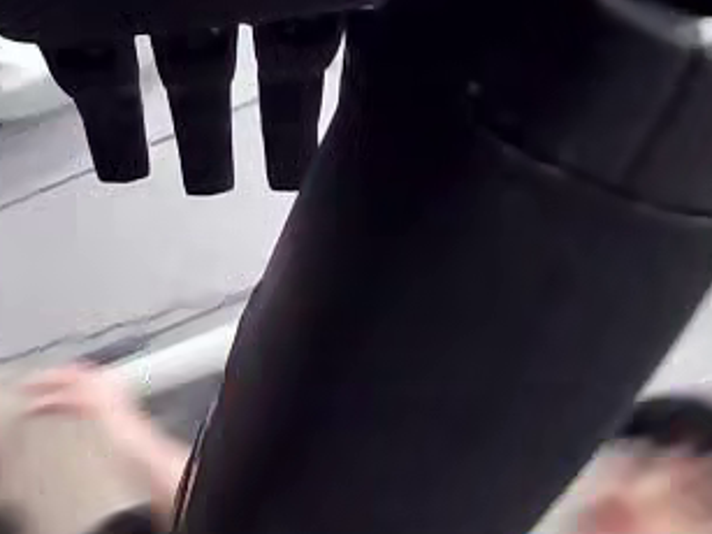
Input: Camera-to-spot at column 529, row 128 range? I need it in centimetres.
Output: Somewhere near 6.1 centimetres.
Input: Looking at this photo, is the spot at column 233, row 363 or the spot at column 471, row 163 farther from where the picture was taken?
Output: That's the spot at column 233, row 363.
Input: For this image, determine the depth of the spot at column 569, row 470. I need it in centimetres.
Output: Roughly 8.8 centimetres.
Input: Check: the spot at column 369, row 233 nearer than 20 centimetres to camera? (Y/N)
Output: Y
